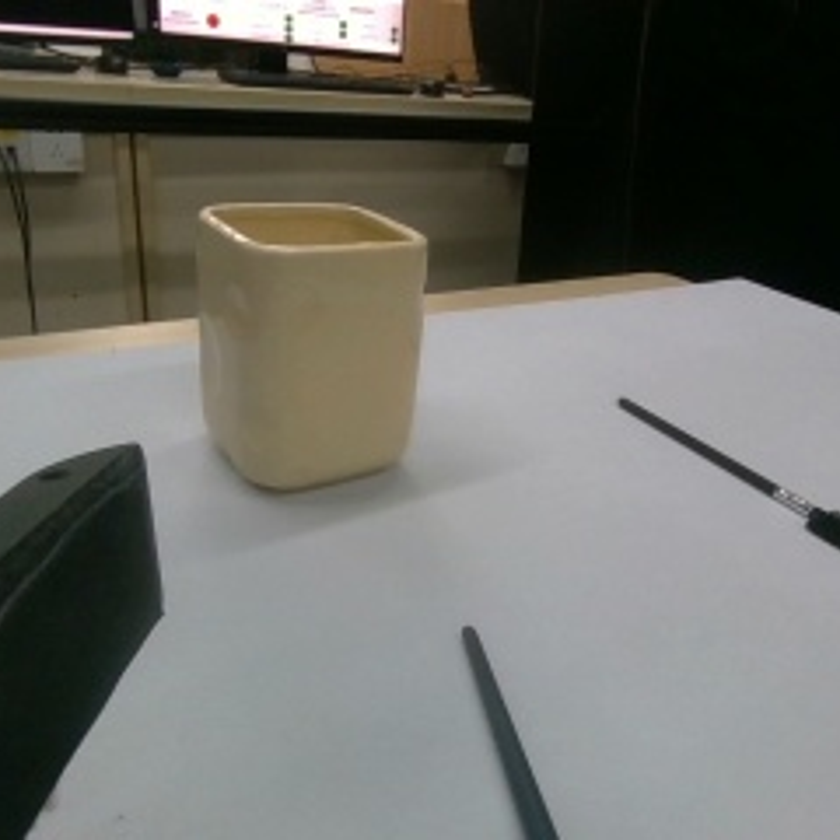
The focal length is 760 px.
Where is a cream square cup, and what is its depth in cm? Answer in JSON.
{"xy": [309, 344], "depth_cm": 30.0}
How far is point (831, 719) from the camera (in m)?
0.246
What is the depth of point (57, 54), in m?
1.482
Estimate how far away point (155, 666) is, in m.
0.239
